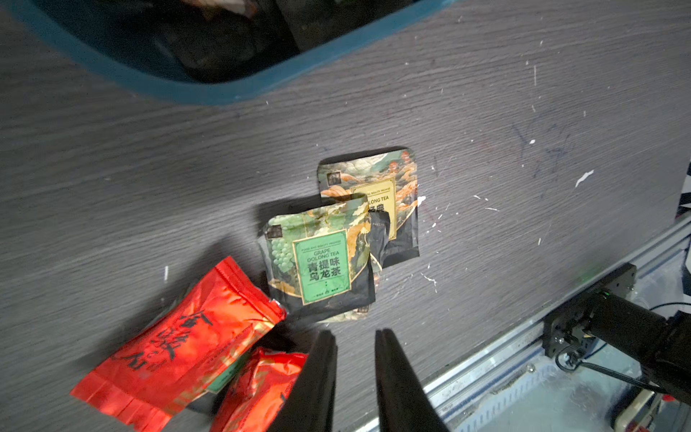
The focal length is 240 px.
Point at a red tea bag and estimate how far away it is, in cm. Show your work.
Position in the image: (142, 386)
Edges: (153, 324), (207, 386)
Apparent size = √((207 − 153)² + (386 − 324)²) = 82 px
True size ≈ 4.8 cm
Depth = focal length × true size ÷ apparent size = 240 × 4.8 ÷ 82 = 14.0 cm
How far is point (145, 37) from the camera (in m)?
0.11
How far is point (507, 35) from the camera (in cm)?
19.4
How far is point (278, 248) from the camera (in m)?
0.15
